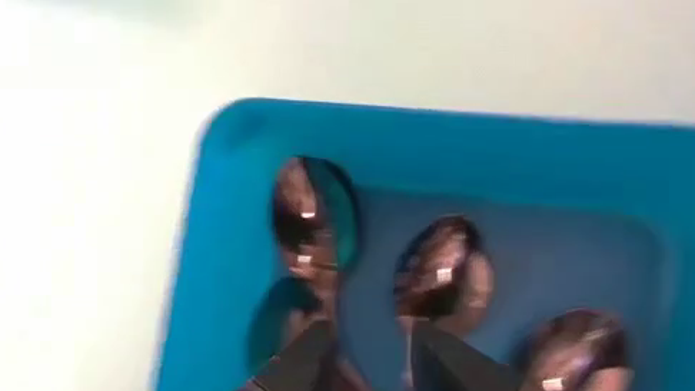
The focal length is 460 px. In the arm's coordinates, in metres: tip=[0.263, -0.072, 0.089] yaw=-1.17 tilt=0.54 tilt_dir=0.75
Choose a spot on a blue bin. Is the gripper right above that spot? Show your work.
Blue bin: pixel (190, 254)
Going straight down, the gripper lands at: (400, 335)
Offset right in the picture ≈ -0.073 m
Offset up in the picture ≈ 0.030 m
Picture right, in the arm's axes = (cos(yaw), sin(yaw)) = (cos(-1.17), sin(-1.17)) = (0.390, -0.921)
Picture up, in the arm's axes = (-sin(yaw), cos(yaw)) = (0.921, 0.390)
Move = offset right × picture right + offset up × picture up = -0.073 × (0.390, -0.921) + 0.030 × (0.921, 0.390) = (-0.001, 0.079) m
Target = tip + move = (0.263, -0.072) + (-0.001, 0.079) = (0.262, 0.007) m
Length of the move = √((-0.001)² + 0.079²) = 0.079 m
Lined up (within 0.02 m)? 0.079 ≥ 0.02, so no
